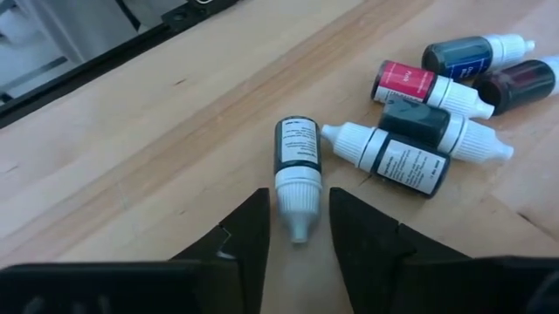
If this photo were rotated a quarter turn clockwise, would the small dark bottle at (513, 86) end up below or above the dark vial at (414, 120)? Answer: Below.
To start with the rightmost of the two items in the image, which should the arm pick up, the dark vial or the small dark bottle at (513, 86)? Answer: The small dark bottle.
